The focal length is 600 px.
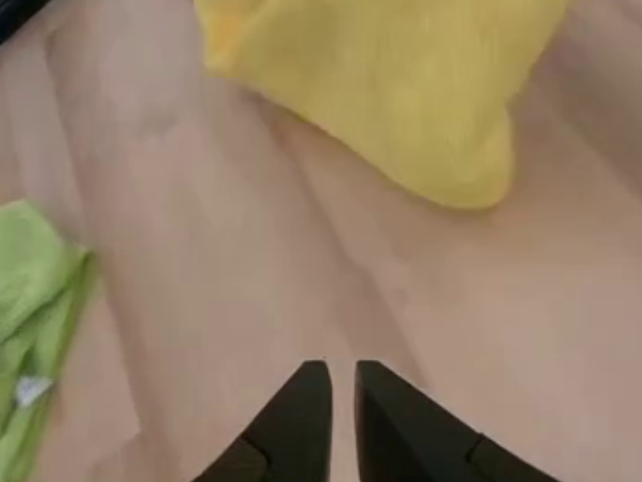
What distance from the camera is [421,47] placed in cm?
23.5

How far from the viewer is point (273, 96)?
0.310 meters

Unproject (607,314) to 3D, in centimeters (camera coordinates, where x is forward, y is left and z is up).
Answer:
(23.2, -10.9, -2.9)

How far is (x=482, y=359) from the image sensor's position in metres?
0.244

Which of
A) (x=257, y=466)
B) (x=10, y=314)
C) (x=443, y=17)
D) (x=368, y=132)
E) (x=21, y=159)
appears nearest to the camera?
(x=257, y=466)

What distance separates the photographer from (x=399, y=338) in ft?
0.859

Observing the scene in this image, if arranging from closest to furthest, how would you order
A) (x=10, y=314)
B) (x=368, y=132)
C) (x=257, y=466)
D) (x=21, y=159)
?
(x=257, y=466)
(x=368, y=132)
(x=10, y=314)
(x=21, y=159)

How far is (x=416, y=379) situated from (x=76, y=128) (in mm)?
315

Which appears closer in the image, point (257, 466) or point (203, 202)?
point (257, 466)

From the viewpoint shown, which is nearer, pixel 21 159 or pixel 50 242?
pixel 50 242

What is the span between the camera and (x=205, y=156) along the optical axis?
360 mm

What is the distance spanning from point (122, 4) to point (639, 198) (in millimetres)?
397

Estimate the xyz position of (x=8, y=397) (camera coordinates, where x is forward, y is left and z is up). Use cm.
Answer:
(32.5, 17.9, -8.9)

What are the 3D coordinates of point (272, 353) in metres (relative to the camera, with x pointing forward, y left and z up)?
(0.285, 0.024, -0.055)

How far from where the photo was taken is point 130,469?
0.953ft

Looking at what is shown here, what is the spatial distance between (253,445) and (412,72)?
0.199m

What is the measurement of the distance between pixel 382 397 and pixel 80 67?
44.8cm

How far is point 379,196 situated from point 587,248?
0.320ft

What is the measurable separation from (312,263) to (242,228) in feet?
0.168

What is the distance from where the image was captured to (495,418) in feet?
0.762

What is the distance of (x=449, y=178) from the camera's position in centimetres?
24.8

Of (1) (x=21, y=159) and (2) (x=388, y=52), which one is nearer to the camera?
(2) (x=388, y=52)

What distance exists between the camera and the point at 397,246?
0.922 feet
